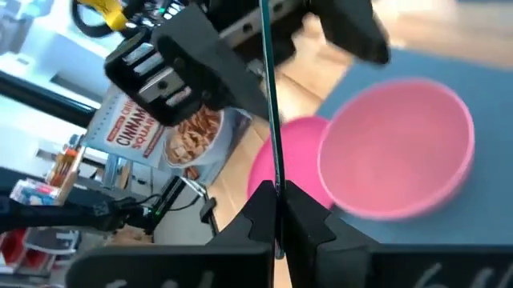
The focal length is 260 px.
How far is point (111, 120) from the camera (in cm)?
46.7
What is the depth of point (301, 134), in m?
0.440
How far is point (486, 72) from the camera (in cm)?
28.1
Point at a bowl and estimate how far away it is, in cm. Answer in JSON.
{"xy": [396, 150], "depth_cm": 30.6}
